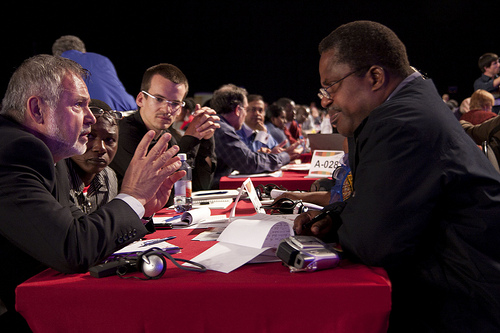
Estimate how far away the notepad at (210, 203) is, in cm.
205.9
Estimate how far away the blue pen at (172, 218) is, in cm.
172.0
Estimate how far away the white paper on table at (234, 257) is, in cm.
110.4
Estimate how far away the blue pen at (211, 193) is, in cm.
233.8
